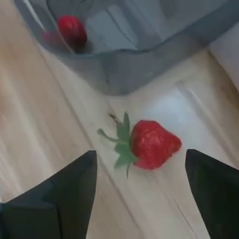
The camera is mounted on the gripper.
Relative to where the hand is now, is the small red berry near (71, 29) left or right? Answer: Left
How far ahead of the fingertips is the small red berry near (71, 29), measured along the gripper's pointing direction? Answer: About 7.4cm
